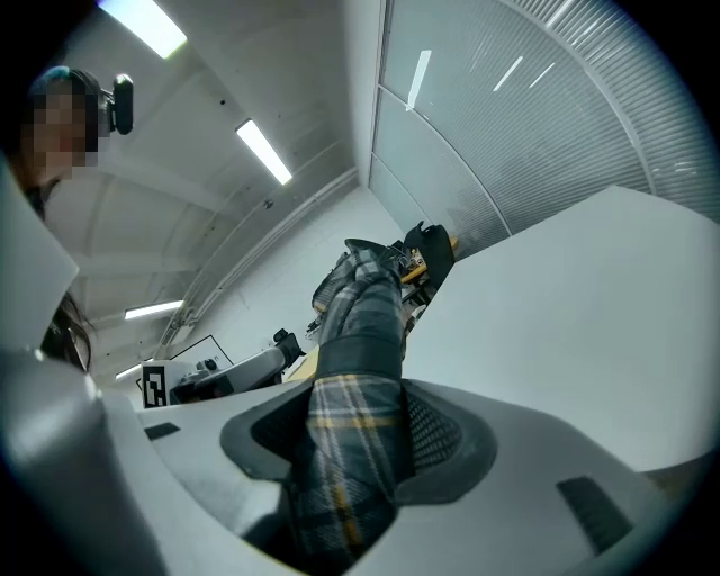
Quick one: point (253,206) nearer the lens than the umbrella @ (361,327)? No
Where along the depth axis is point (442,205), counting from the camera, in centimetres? 163.4 cm
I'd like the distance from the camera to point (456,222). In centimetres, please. 162.4 cm
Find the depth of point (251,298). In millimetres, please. 3471 mm
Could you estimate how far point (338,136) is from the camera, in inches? 89.5 in
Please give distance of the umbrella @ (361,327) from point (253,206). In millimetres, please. 4007 mm
